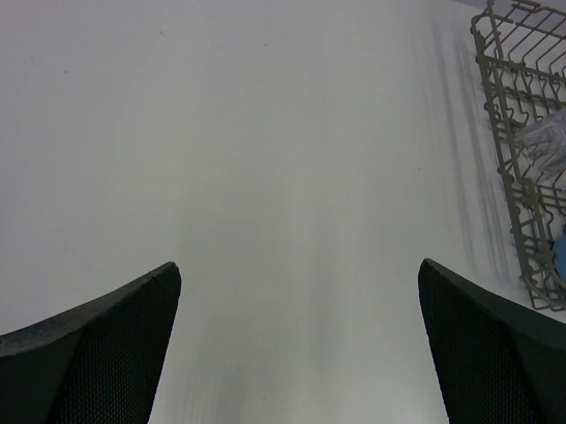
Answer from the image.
As seen in the photo, which lies farther from the camera: the spot at (252,175) or the spot at (354,56)? spot at (354,56)
distance from camera to the spot at (414,1) in cm? 65.7
Distance of the spot at (262,194) from the lens in cm? 45.3
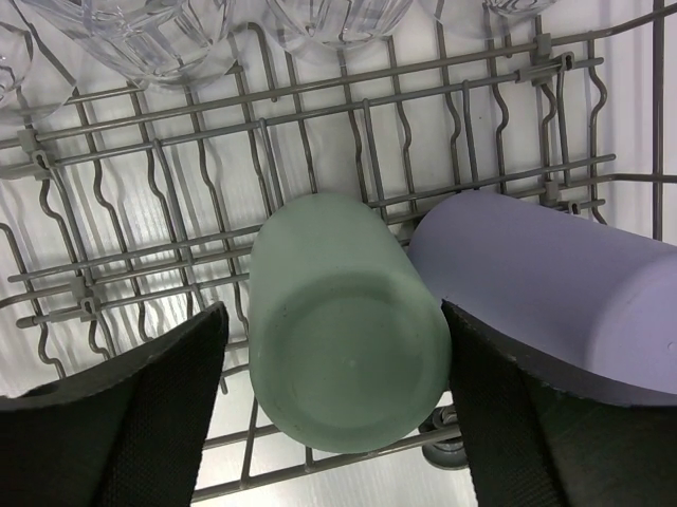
As seen in the photo, which lies farther from the camera: the spot at (324,325) or the spot at (101,289)? spot at (101,289)
distance from camera to the spot at (415,110) in cm? 24.0
Distance of the spot at (451,427) from the lens in cm? 18.9
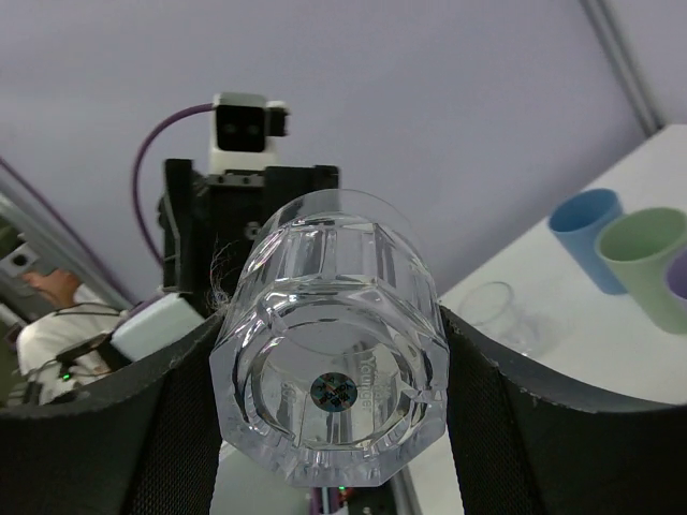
As seen in the photo, which lies farther from the camera: the spot at (164,361) or the spot at (453,162)? spot at (453,162)
distance from camera to the spot at (669,451) in cm? 4.7
Distance of the spot at (676,393) from the lens in cm? 42.3
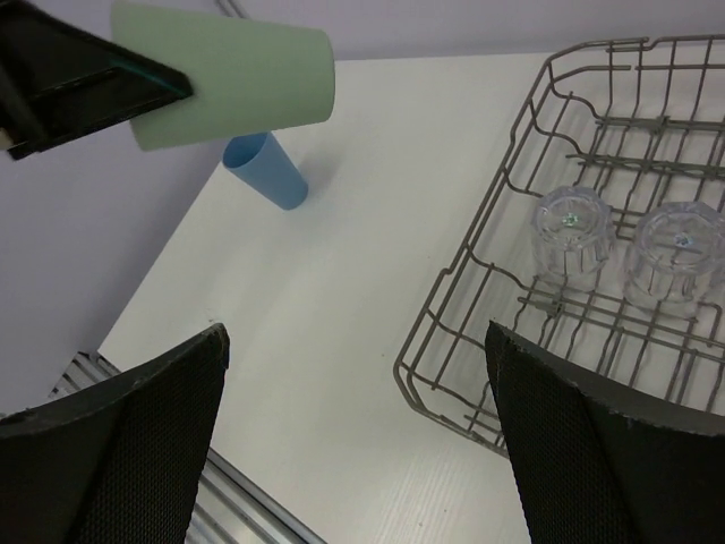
As seen in the photo, which lies farther from the camera: the spot at (246,85) or the spot at (376,111)? spot at (376,111)
distance from camera to the spot at (365,180) in cm? 68.4
Distance of the spot at (30,240) from the lens in cm? 72.6
